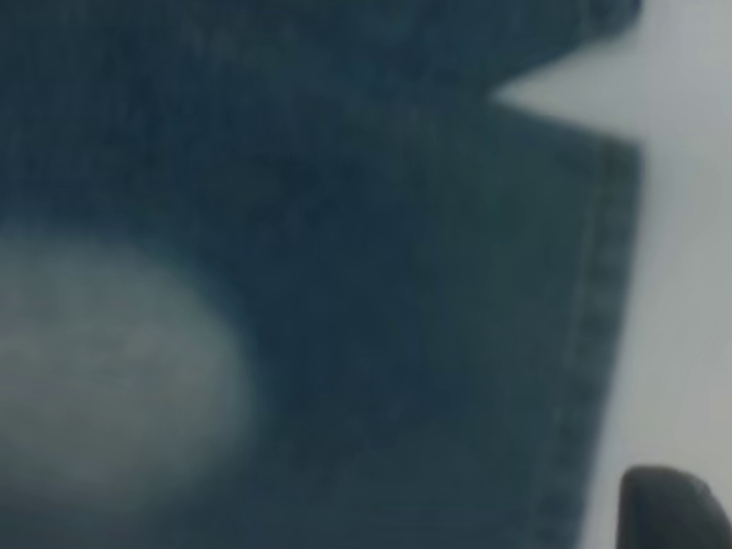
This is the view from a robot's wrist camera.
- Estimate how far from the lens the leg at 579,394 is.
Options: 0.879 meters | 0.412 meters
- 0.412 meters
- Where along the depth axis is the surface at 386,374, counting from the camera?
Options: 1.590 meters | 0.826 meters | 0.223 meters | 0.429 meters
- 0.429 meters
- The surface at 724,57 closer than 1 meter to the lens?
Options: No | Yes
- Yes
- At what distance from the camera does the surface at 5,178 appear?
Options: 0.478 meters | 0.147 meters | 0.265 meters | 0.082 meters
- 0.478 meters
